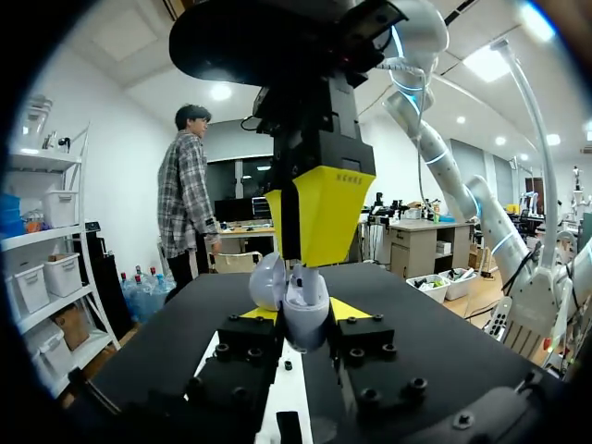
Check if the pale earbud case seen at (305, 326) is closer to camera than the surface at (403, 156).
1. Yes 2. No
1
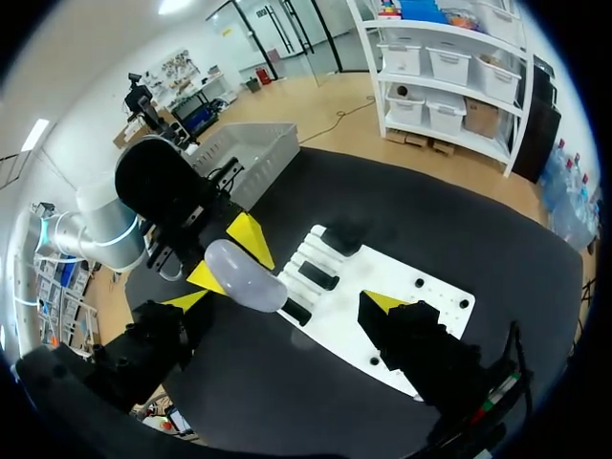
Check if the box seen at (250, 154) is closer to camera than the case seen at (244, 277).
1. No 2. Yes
1
